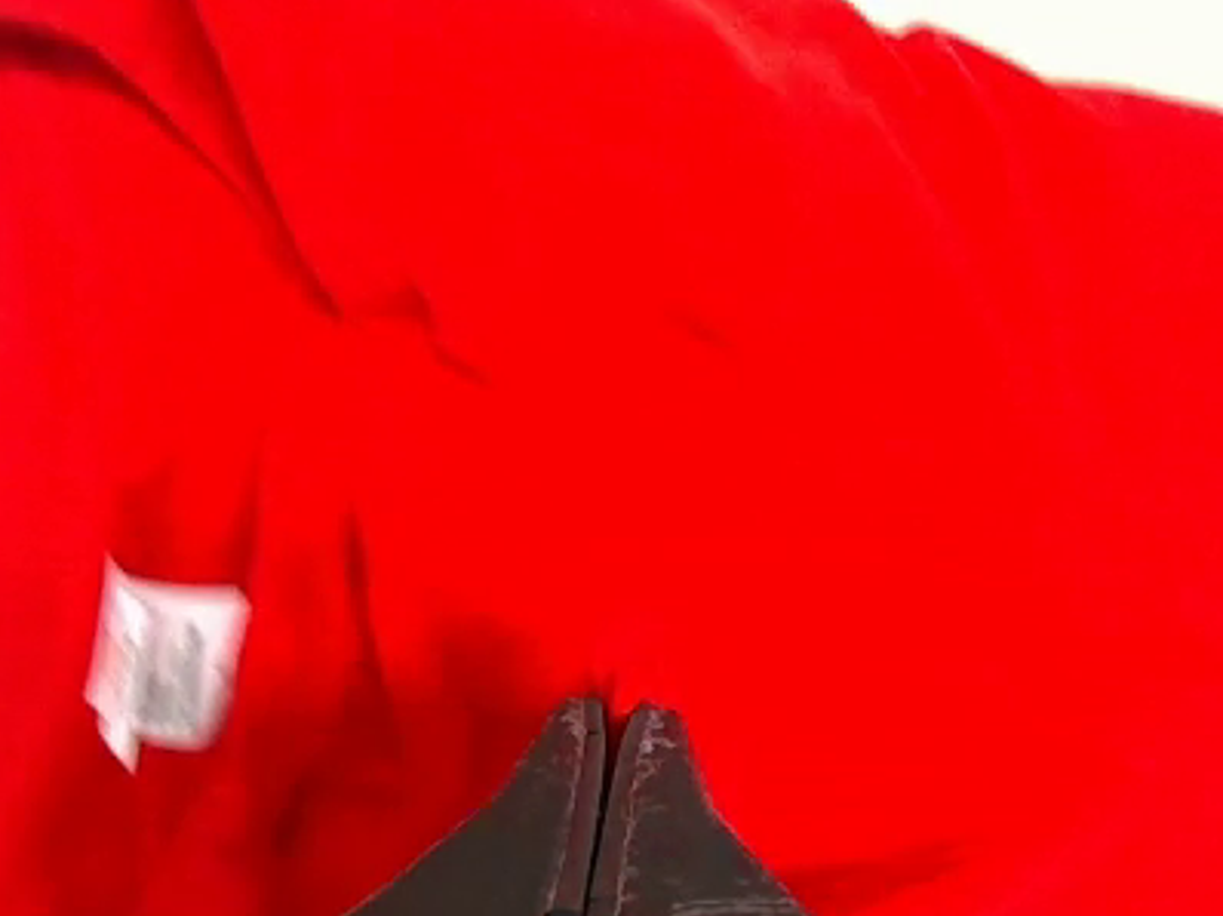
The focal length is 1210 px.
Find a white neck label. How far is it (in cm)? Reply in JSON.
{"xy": [170, 659], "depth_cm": 19.5}
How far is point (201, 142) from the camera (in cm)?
19.1
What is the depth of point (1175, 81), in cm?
23.9
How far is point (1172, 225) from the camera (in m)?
0.240
